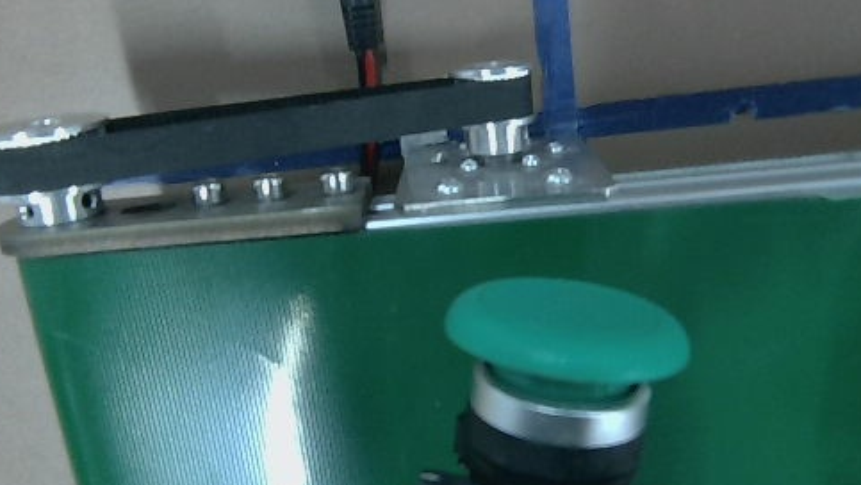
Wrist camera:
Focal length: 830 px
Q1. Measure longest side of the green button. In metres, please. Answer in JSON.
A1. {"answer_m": 0.038}

